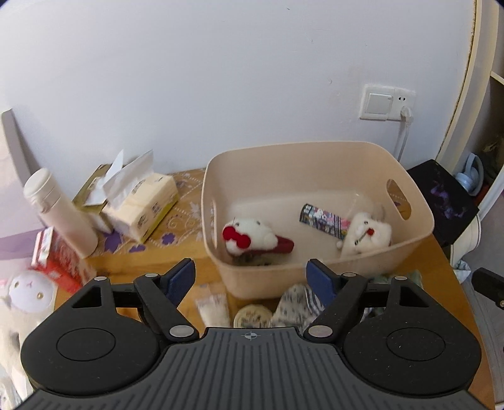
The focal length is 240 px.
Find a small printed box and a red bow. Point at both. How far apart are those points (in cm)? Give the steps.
Small printed box: pixel (324, 219), depth ≈ 36.6 cm
Red bow: pixel (243, 241), depth ≈ 28.9 cm
Difference across the image ≈ 13.0 cm
Depth difference = 36.6 - 28.9 = 7.7 cm
Straight-line distance = √(difference across the image² + depth difference²) = √(13.0² + 7.7²) = 15.1 cm
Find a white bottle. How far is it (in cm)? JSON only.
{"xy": [60, 211], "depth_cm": 28.1}
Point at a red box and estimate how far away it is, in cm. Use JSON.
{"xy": [58, 263], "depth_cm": 23.2}
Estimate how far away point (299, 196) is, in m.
0.421
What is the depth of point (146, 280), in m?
0.092
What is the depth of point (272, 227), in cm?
39.0
